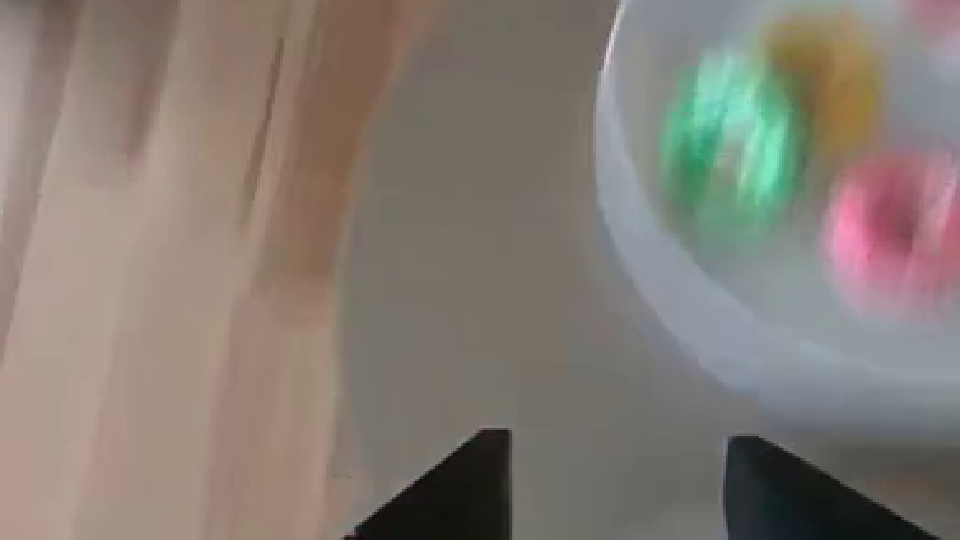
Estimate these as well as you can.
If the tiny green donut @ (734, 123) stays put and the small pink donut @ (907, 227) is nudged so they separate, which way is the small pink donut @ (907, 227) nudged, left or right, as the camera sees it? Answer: right
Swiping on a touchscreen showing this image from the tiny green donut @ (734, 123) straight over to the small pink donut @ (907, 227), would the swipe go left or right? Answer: right
